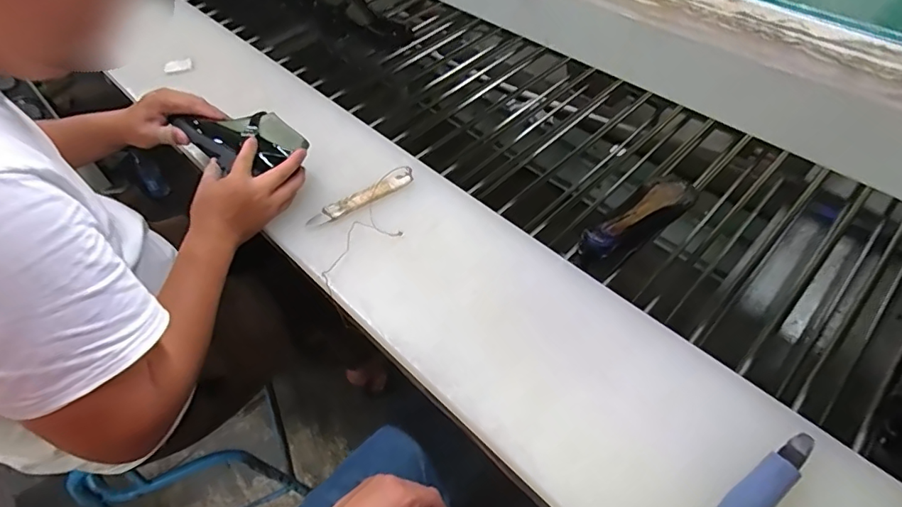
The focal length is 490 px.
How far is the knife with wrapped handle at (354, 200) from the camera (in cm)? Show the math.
Edge pixels: (306, 224), (412, 171)
Physical size ≈ 17.0 cm
Size in the image = √((412 - 306)² + (224 - 171)²) = 119 px
Distance from the camera = focal length · physical size / size in the image = 490 · 17.0 / 119 = 70.0 cm
